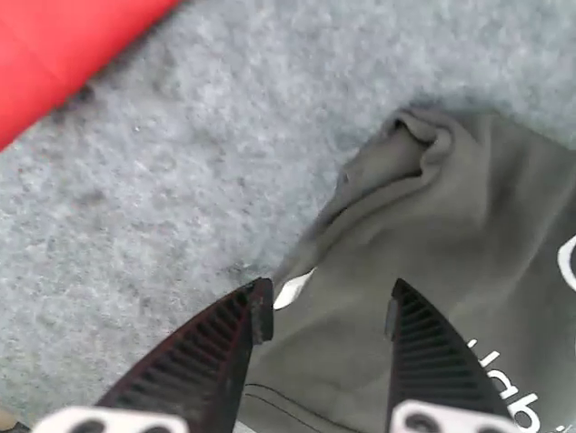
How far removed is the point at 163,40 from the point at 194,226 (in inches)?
2.79

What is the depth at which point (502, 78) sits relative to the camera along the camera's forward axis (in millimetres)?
137

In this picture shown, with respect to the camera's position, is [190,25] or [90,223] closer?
[190,25]

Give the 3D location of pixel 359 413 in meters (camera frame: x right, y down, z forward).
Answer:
(0.032, 0.089, 0.186)

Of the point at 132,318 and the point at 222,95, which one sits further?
the point at 132,318

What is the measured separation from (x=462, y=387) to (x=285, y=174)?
0.322 feet

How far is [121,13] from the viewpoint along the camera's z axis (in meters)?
0.128

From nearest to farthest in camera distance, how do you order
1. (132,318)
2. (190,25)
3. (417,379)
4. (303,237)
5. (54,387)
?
(417,379) < (190,25) < (303,237) < (132,318) < (54,387)

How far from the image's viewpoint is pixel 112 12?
5.05 inches

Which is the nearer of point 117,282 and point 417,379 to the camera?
point 417,379

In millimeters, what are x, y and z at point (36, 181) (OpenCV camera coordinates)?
(-101, -14, 167)

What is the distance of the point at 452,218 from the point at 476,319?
0.046m

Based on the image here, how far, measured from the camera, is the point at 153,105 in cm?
15.0

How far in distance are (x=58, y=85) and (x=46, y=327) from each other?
0.408 ft

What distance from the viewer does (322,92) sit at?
14.3 centimetres

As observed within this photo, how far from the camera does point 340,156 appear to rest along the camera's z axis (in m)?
0.153

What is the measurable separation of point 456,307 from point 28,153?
0.176m

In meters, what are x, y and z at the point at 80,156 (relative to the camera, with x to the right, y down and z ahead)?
(-0.080, -0.023, 0.161)

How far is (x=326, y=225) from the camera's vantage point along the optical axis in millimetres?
147

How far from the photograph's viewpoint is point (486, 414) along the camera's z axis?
0.075 meters

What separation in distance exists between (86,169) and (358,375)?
138mm

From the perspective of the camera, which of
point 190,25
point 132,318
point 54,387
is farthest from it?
point 54,387

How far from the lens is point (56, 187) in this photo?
0.168 metres
